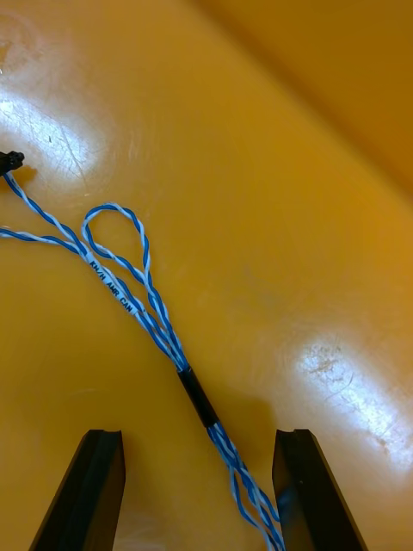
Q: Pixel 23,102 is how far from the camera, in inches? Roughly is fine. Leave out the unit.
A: 4
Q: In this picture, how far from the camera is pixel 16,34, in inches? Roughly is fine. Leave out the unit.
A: 4
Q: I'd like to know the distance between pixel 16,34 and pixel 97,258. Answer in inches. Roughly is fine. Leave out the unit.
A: 3
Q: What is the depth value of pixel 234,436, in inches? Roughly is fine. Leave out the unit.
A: 4
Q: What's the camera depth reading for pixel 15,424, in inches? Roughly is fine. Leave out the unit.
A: 4
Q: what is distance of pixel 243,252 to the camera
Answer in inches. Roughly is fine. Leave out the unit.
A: 4
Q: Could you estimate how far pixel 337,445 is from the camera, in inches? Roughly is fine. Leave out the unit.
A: 4
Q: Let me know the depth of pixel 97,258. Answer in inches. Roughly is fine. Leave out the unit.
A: 4
